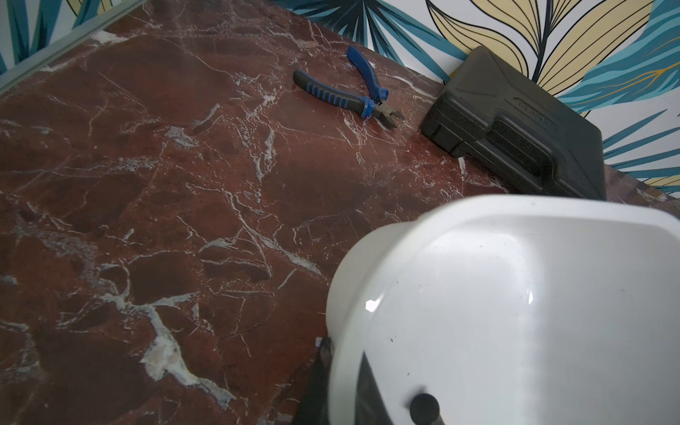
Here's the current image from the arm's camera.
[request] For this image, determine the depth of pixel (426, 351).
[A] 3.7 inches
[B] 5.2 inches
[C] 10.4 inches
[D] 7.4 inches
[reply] B
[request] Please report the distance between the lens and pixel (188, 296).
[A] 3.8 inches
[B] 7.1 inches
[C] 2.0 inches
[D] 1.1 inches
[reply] B
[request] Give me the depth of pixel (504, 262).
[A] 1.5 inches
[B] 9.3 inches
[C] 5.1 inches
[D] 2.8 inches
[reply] C
